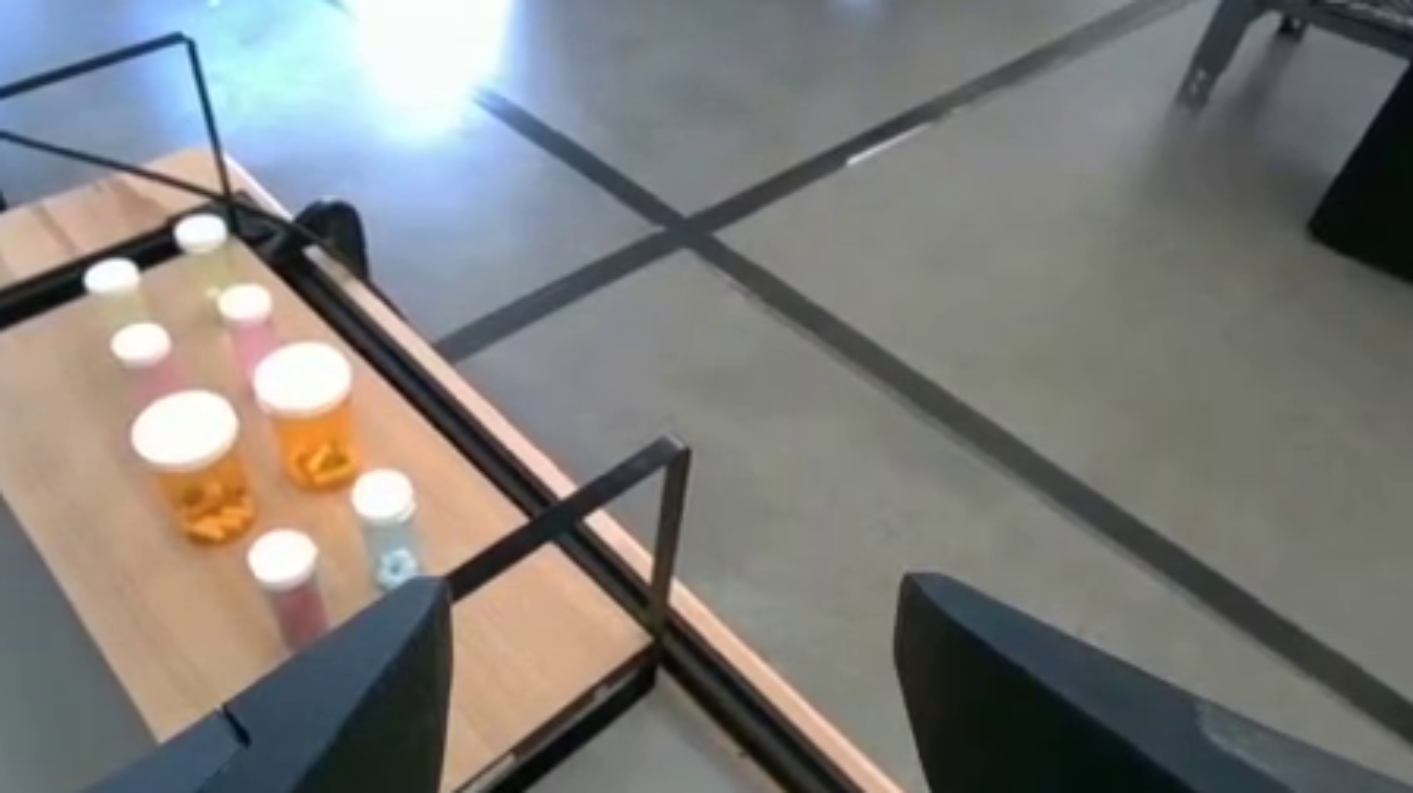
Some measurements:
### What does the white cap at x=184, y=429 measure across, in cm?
My estimate is 4.5cm.

